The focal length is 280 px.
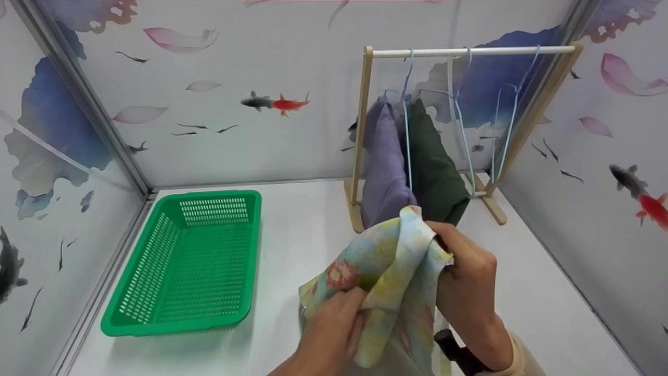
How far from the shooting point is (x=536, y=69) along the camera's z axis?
775 millimetres

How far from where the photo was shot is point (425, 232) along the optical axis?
0.977 ft

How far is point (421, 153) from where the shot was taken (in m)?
0.70

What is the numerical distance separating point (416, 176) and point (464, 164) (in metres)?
0.39

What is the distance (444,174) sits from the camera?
0.62 m

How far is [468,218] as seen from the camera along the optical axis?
2.781 feet

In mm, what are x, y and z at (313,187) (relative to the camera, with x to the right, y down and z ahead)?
(-52, 0, 904)

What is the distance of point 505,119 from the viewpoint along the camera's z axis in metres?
0.88

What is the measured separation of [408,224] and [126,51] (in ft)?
2.46

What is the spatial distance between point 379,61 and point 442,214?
0.44m

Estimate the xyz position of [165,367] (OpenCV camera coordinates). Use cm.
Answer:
(-32.2, 35.4, 54.5)

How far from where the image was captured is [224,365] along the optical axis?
21.56 inches

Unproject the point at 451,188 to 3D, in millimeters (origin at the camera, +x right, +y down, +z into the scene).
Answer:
(264, 3, 595)

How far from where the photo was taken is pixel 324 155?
0.93 metres

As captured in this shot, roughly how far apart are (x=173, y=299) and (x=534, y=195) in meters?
1.02

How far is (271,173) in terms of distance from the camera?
0.96 meters

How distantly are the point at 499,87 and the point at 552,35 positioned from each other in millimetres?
157

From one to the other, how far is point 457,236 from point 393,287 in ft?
0.30
